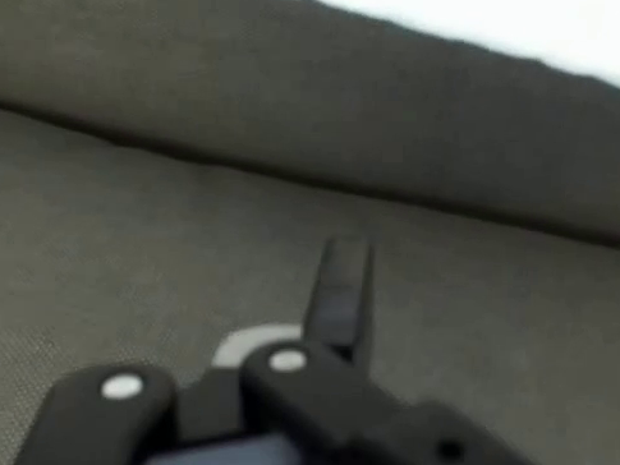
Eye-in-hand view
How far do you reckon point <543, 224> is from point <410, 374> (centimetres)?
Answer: 9.9 centimetres
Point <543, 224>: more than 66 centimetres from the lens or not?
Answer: no
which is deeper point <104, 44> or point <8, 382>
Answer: point <104, 44>
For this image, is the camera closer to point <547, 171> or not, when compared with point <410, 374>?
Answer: no
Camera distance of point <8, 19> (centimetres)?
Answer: 33.3 centimetres
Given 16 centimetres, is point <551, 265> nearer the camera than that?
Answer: no
